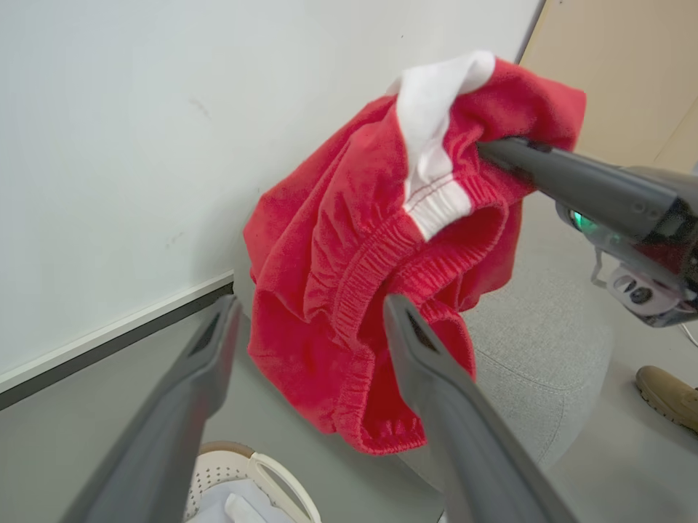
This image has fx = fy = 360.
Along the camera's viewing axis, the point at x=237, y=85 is 0.577 m out.
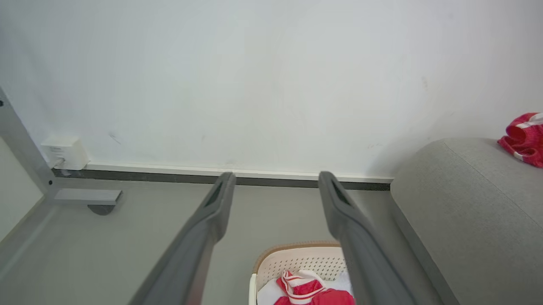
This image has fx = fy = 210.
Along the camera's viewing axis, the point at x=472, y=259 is 0.409 m out.
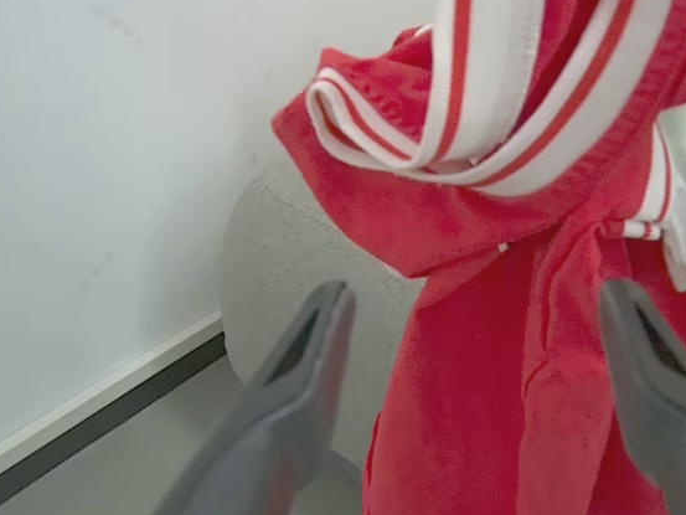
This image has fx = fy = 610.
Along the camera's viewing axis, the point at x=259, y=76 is 0.683 m out.
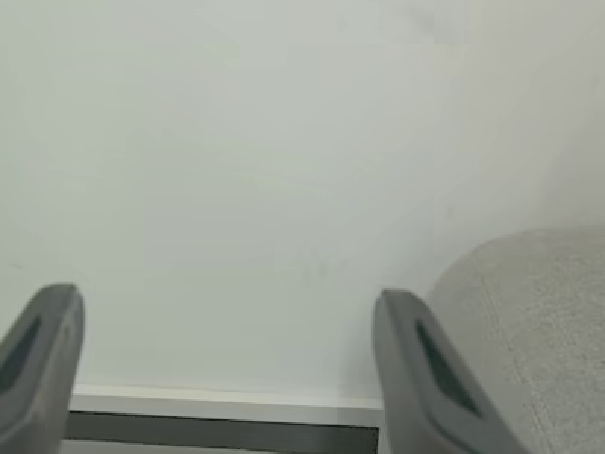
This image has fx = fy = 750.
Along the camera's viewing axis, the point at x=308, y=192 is 0.626 m out.
